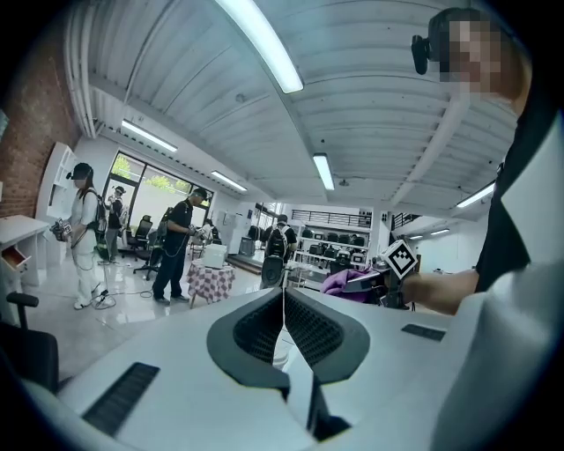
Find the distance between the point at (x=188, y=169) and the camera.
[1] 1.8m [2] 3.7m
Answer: [2]
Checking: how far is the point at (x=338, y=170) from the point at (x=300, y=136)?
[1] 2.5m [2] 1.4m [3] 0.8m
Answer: [2]
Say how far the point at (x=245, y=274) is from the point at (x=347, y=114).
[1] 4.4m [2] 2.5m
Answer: [1]
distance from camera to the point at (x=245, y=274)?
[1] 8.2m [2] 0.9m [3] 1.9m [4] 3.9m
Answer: [4]
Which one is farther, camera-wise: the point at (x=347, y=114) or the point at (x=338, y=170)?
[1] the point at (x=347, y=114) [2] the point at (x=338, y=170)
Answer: [2]
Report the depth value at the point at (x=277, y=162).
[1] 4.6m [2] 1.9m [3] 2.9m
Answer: [3]
